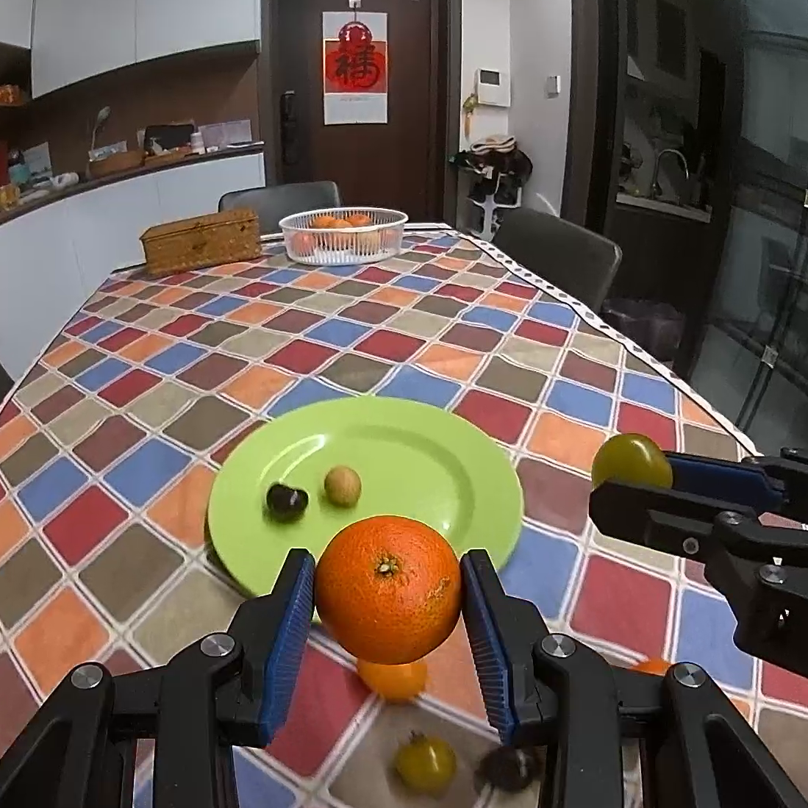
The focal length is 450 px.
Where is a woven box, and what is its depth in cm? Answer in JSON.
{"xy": [222, 236], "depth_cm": 81.9}
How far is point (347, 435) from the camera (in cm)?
37.8
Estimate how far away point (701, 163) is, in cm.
202.5
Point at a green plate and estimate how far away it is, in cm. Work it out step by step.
Position in the image: (422, 462)
Edges: (208, 507), (514, 472)
Span in pixels = sqrt((514 - 208)^2 + (507 - 472)^2) = 308 px
True span: about 22.2 cm
Distance from the camera = focal length * true span / span in pixels = 450 * 22.2 / 308 = 32.4 cm
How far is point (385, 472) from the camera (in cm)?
34.9
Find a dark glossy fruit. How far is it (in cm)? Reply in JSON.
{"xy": [283, 502], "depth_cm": 29.9}
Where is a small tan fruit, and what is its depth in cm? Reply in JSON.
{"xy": [340, 485], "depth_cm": 31.0}
